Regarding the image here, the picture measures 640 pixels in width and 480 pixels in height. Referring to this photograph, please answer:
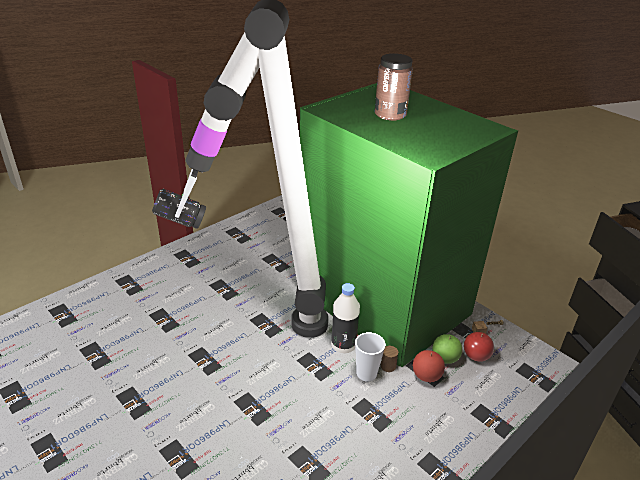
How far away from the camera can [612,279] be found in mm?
2416

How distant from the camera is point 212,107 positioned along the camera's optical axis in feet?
3.92

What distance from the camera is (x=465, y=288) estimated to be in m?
1.50

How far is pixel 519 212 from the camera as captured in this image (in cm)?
386.1

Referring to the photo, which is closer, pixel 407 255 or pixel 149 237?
pixel 407 255

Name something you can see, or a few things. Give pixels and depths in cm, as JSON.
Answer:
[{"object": "cup", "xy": [368, 360], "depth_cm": 135.1}, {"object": "jar", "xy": [393, 86], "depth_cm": 126.3}]

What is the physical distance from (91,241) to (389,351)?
255.4cm

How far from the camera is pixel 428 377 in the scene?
1372mm

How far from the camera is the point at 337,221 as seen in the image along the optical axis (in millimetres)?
1412

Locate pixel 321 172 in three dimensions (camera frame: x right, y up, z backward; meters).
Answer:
(0.004, 0.163, -1.386)

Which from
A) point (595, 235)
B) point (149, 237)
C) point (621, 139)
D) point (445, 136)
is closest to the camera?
point (445, 136)

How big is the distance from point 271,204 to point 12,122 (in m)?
2.74

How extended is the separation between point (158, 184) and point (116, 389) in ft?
5.48

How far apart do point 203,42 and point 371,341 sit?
3.21 metres

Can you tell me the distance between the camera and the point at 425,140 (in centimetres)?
123.4

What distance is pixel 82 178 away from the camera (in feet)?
13.25

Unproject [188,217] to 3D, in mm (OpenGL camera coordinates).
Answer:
(-309, 53, -1343)

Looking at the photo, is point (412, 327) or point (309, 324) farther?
point (309, 324)
